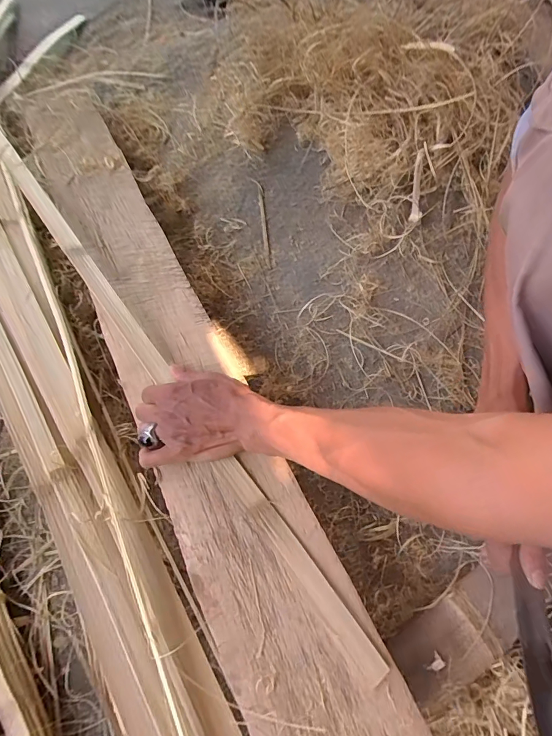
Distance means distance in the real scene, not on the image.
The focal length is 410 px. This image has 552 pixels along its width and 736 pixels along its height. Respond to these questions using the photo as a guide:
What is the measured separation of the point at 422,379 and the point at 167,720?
45.9cm

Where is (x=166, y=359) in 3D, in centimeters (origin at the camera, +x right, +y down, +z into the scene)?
(-12.3, -1.0, 49.9)

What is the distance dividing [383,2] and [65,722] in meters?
1.128

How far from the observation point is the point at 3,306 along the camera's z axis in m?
0.601

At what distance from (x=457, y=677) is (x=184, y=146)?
918 millimetres

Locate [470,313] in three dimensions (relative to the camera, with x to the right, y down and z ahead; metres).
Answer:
(0.301, -0.084, 0.598)

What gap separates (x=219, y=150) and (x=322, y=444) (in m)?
0.708

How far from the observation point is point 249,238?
28.12 inches

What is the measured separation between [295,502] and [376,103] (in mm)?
716

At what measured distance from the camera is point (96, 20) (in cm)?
114.3

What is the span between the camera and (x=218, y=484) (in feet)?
1.395

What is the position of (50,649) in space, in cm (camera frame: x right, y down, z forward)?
(-23.1, 29.5, 45.7)

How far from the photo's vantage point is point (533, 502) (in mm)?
168

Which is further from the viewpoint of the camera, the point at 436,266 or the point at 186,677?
the point at 436,266

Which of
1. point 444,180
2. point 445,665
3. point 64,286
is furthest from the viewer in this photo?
point 444,180

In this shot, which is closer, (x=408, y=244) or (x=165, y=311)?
(x=165, y=311)

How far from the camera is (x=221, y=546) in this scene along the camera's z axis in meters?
0.390

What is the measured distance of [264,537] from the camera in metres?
0.389

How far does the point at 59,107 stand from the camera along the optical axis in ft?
2.571

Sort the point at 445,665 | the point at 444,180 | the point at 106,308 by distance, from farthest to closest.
1. the point at 444,180
2. the point at 106,308
3. the point at 445,665

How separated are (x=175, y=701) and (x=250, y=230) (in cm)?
63.9

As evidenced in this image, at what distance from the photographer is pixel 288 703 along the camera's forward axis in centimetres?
32.3
